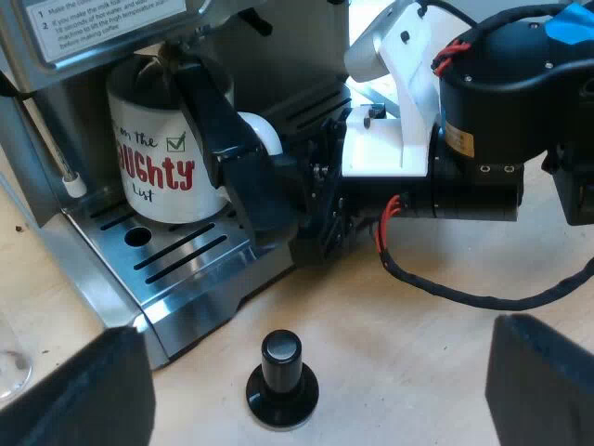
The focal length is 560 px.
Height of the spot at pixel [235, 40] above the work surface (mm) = 135
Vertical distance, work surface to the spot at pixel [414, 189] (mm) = 139
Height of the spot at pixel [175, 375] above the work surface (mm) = 0
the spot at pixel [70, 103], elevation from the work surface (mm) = 142
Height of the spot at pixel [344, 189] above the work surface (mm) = 132
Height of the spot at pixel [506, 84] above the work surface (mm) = 213
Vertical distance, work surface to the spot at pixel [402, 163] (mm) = 152
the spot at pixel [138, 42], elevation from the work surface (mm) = 228
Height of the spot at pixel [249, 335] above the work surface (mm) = 0
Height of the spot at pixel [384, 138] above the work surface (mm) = 155
